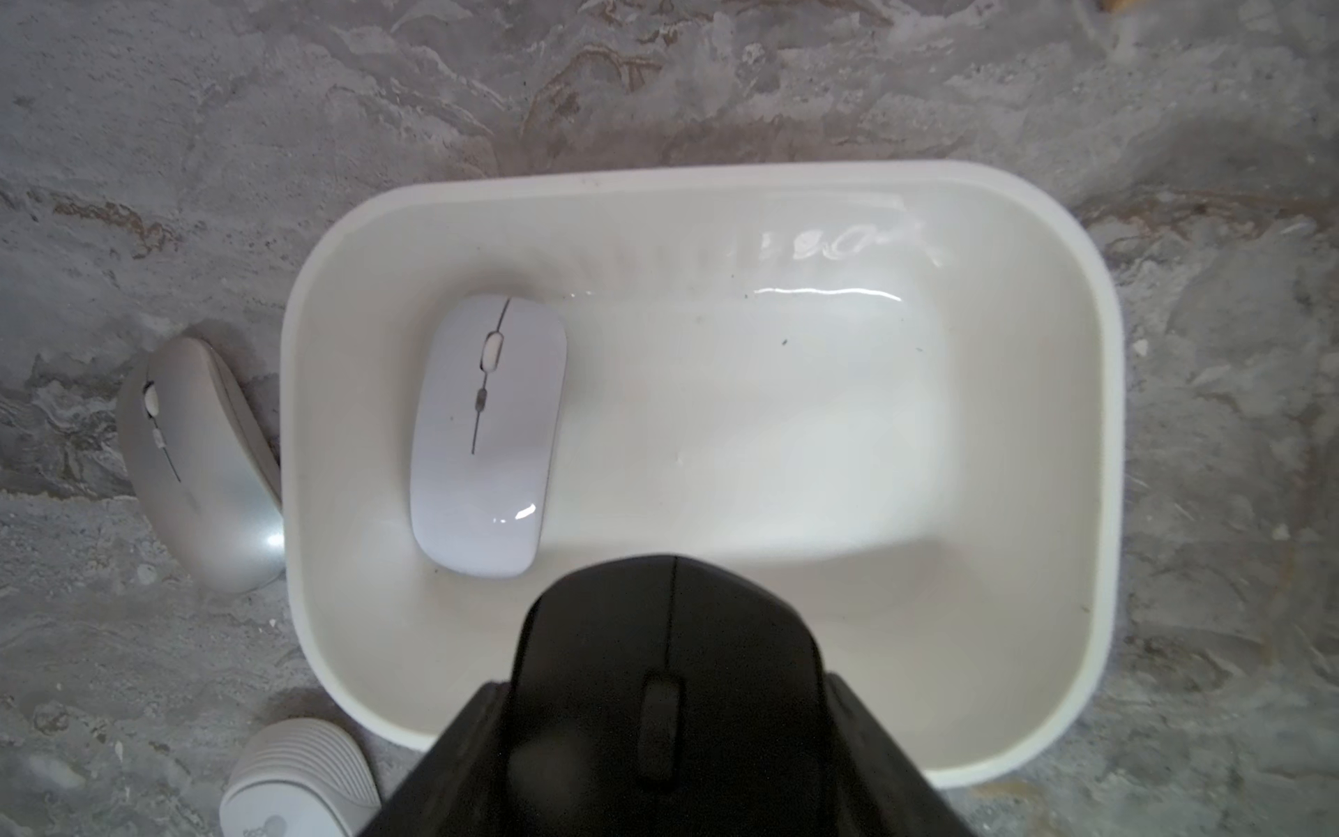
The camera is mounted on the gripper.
**Question:** Which is at less depth: the black mouse at <666, 638> or the white storage box at <1109, 435>?
**Answer:** the black mouse

**Question:** Tell me how long the silver mouse at <196, 464> is, end to end.
**Answer:** 0.104 m

**Question:** How long is the white mouse at <488, 435> in reality?
**Answer:** 0.107 m

**Question:** Any idea how wide the white mouse at <488, 435> is?
**Answer:** 0.055 m

**Question:** please estimate depth for the white mouse at <488, 435>
**Answer:** 0.178 m

